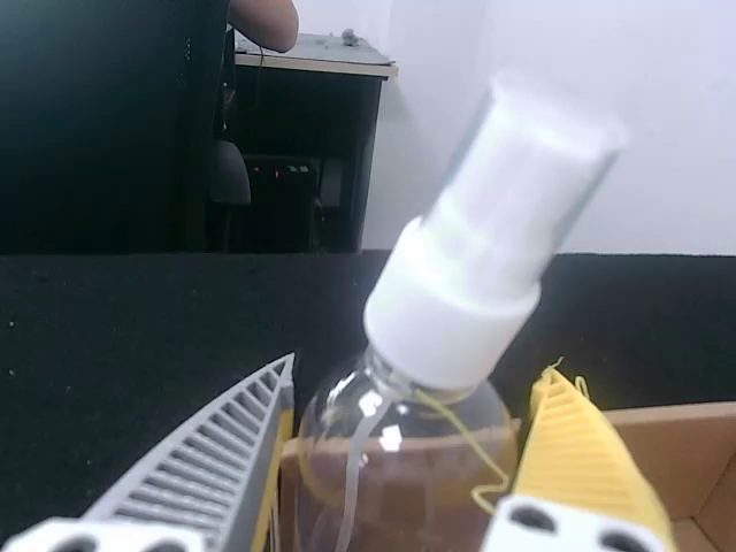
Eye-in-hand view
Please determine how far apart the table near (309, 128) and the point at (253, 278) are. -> 1.150 metres.
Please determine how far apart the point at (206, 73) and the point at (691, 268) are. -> 0.500 metres.
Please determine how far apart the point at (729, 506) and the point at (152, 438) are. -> 0.218 metres.
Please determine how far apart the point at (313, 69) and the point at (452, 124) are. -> 0.387 metres.
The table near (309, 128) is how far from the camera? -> 1.422 metres.
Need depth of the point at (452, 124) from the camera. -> 1.379 metres.
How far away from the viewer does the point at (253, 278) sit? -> 0.341 metres.
